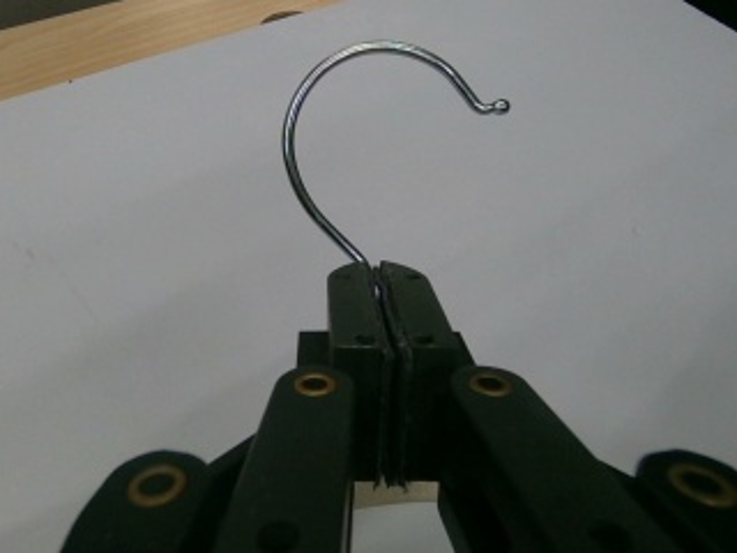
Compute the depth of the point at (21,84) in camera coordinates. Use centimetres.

26.4 centimetres

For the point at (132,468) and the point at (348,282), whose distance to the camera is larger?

the point at (348,282)

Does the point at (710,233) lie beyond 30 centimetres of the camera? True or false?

false

